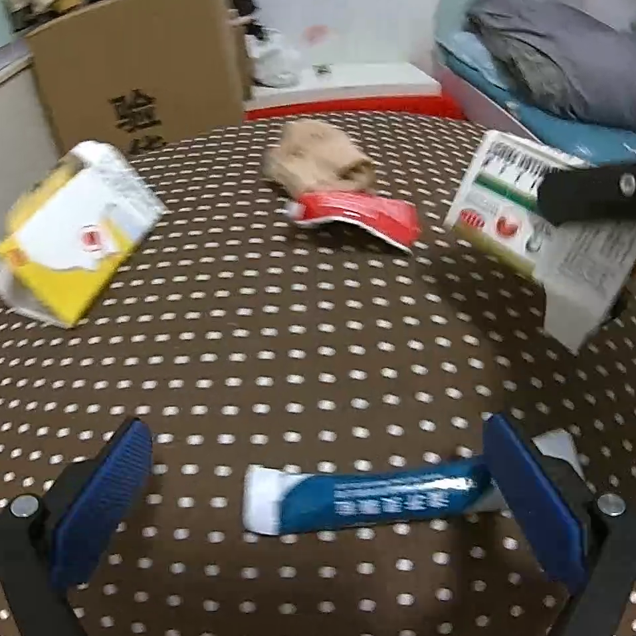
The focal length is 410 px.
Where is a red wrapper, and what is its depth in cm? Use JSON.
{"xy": [359, 212], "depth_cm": 18.6}
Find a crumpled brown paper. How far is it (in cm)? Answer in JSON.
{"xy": [319, 162], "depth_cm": 21.3}
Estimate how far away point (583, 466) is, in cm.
11.7
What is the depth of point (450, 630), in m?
0.09
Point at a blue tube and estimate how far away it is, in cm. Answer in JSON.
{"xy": [366, 501], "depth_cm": 11.0}
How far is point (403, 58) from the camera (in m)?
1.41
